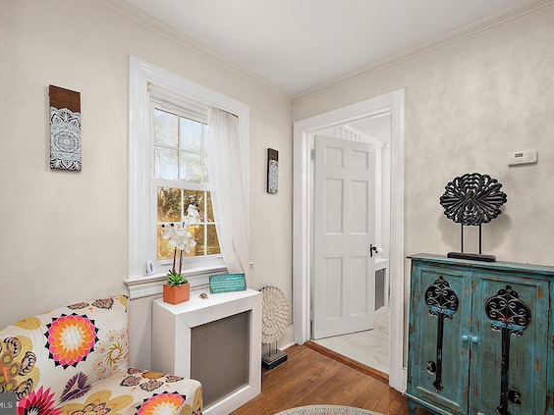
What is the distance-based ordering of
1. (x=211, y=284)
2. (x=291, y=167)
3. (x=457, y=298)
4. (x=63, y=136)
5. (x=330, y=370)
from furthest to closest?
(x=291, y=167) → (x=330, y=370) → (x=211, y=284) → (x=457, y=298) → (x=63, y=136)

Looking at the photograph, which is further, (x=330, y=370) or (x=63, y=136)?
(x=330, y=370)

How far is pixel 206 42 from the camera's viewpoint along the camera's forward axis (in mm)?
2174

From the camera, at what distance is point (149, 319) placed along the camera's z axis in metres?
1.87

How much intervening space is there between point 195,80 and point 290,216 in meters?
1.61

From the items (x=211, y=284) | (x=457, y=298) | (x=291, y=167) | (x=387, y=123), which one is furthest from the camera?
(x=387, y=123)

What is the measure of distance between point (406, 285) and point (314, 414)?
116 centimetres

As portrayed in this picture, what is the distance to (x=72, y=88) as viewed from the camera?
1.56 meters

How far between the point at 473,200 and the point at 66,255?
8.21ft

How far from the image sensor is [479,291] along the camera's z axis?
173 cm

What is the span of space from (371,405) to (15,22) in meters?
3.20

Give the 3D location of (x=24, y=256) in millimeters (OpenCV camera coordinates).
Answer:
(-1299, 252, 1387)

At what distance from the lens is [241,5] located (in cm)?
177

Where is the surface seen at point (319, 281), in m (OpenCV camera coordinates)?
(0.46, 0.80, 3.12)

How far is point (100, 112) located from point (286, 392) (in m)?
2.38

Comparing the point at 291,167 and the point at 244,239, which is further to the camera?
the point at 291,167

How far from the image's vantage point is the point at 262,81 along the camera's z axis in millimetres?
2744

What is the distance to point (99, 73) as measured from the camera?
1668 millimetres

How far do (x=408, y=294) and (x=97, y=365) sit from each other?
84.3 inches

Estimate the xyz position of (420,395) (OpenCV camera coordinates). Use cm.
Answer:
(93, 123, 190)

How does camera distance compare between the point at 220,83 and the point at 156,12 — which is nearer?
the point at 156,12

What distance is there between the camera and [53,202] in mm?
1481

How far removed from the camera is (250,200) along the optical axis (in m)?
2.63
